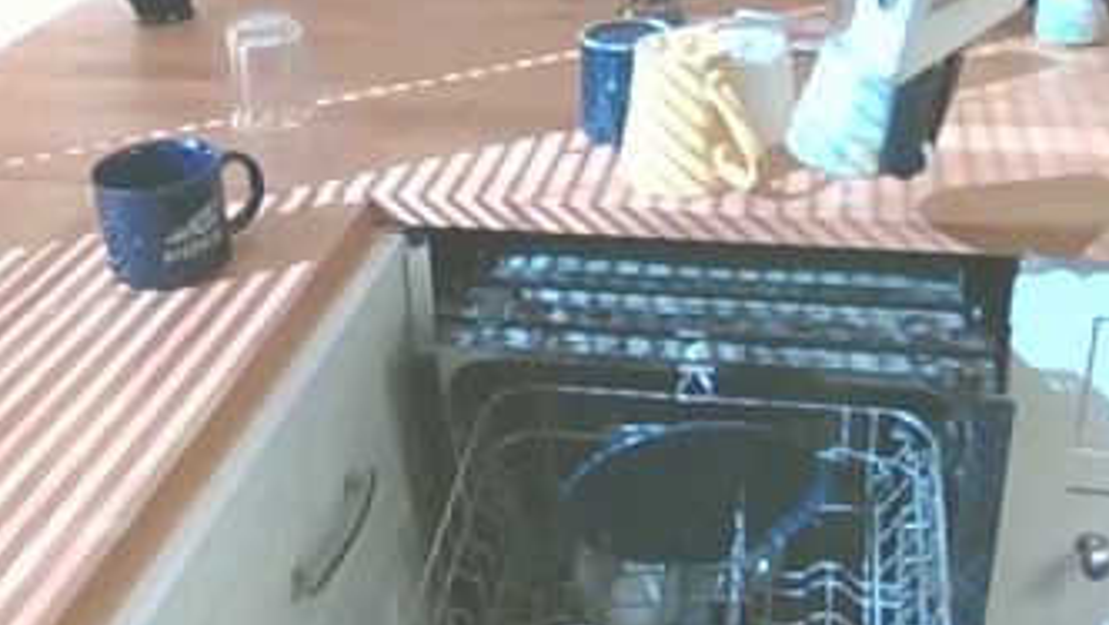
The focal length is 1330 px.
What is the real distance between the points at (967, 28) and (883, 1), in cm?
10.2
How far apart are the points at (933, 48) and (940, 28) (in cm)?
1.3
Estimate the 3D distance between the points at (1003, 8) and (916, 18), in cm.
13.4
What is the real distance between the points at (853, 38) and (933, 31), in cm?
5.4
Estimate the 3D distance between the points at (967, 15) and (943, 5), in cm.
4.1
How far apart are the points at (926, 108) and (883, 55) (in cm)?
10.7
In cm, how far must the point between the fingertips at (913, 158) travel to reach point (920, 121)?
3.9
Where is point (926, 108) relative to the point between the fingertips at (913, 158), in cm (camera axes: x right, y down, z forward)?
-0.5, -3.4, -3.9
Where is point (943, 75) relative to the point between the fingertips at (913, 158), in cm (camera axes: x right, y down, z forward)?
0.4, -5.5, -4.6
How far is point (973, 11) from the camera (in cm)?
85.8
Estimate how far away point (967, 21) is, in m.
0.856
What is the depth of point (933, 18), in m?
0.816
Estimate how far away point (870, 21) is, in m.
0.802
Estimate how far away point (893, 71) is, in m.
0.804
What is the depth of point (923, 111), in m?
0.890
